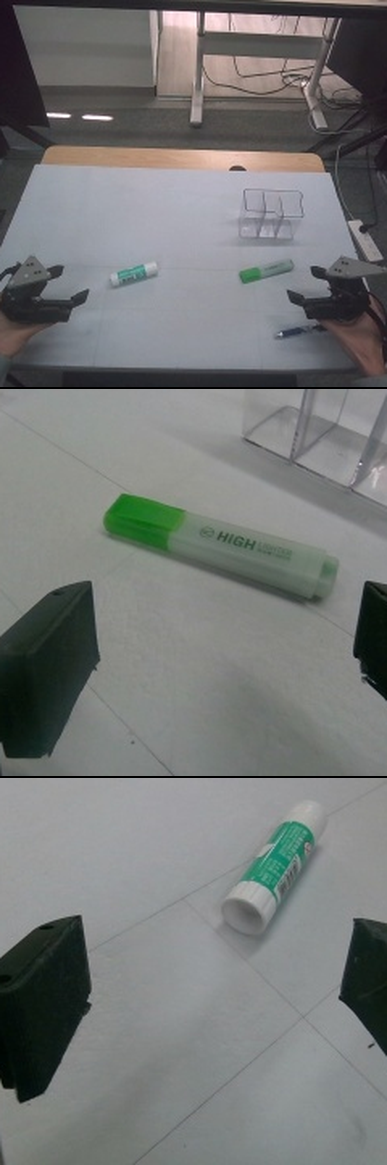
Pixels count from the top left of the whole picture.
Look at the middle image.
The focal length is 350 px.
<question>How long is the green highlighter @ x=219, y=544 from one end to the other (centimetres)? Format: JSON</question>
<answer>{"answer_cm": 11.9}</answer>
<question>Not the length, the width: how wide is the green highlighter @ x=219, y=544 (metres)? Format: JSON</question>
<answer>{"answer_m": 0.024}</answer>
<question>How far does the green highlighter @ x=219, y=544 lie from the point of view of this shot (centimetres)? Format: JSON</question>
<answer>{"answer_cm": 17.3}</answer>
